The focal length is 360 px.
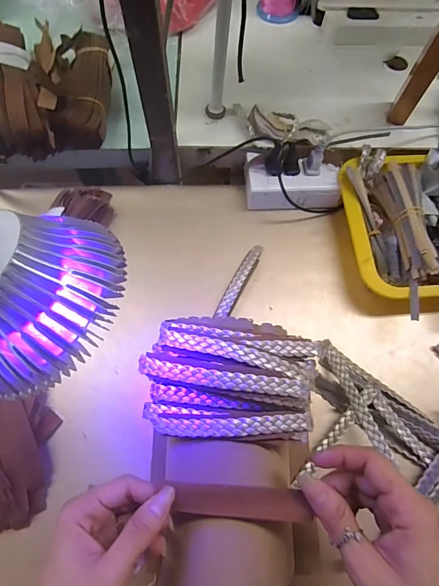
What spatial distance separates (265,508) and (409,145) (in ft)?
1.585

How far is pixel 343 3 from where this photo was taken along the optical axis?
1.827ft

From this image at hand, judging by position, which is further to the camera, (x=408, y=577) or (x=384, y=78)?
(x=384, y=78)

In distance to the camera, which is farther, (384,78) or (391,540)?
(384,78)

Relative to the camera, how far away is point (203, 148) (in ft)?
1.598

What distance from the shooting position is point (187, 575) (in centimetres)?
24.9

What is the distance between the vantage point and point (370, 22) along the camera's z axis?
1.808ft

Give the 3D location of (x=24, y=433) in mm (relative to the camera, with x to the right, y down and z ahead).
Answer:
(-195, 140, 360)

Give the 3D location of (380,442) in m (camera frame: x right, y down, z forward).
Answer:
(0.156, 0.144, 0.349)

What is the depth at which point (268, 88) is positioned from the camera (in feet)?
1.721

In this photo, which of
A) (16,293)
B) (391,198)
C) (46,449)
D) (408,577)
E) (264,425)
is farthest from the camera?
(391,198)

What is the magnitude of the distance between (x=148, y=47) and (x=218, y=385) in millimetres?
308

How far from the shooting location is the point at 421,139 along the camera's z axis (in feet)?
1.614

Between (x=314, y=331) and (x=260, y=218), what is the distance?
0.543ft

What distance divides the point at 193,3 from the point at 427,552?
70.3cm

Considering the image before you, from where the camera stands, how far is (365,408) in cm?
36.4

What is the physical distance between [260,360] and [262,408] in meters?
0.039

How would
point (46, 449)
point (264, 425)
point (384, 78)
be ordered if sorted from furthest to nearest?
point (384, 78) → point (46, 449) → point (264, 425)

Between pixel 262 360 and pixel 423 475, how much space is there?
22.6 centimetres

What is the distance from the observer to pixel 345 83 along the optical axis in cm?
53.5

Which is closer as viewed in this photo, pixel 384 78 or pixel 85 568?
pixel 85 568

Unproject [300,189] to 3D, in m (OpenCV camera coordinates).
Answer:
(0.104, -0.132, 0.461)

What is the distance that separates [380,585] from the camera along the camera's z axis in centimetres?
21.0
